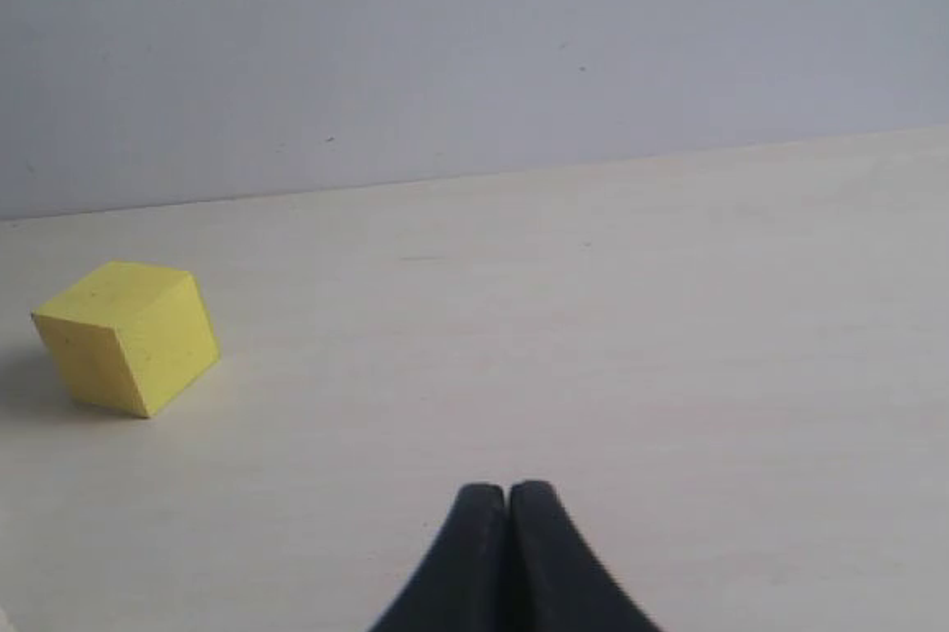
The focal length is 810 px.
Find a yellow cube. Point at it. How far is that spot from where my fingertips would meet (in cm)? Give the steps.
Where the fingertips would meet: pixel (507, 544), depth ≈ 12.0 cm
Yellow cube: pixel (128, 337), depth ≈ 42.3 cm
Ahead = object depth - fingertip depth = 42.3 - 12.0 = 30.3 cm
Right of the fingertips ≈ -19.2 cm
Down from the fingertips ≈ -2.3 cm
Total distance = sqrt(ahead^2 + right^2 + down^2) = sqrt(30.3^2 + (-19.2)^2 + (-2.3)^2) = 35.9 cm
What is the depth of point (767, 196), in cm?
61.4
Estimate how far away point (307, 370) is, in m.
0.47
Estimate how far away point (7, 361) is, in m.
0.51
